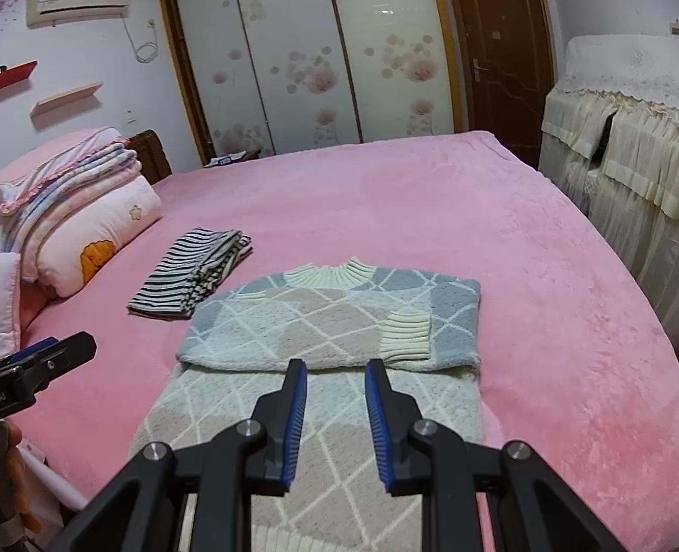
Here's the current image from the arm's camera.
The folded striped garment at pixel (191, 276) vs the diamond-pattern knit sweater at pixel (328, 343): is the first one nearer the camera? nope
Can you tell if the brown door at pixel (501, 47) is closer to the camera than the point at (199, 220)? nope
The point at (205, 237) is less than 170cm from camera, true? yep
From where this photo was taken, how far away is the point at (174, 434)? 33.9cm.
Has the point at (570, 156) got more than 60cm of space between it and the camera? yep
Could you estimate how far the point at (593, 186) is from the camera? I'd estimate 99.9cm.
